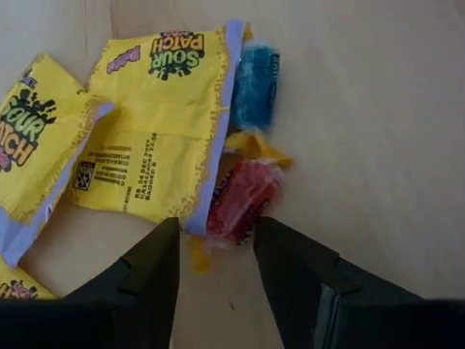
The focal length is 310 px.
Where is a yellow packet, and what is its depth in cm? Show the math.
Location: (146, 169)
Edges: (136, 214), (173, 31)
Size in the image = √((173 - 136)² + (214 - 31)²) = 187 px
Physical size ≈ 7.2 cm
Distance from the camera = focal length × physical size / size in the image = 310 × 7.2 / 187 = 11.9 cm
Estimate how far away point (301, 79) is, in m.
0.117
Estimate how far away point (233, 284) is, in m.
0.109
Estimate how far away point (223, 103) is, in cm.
10.9
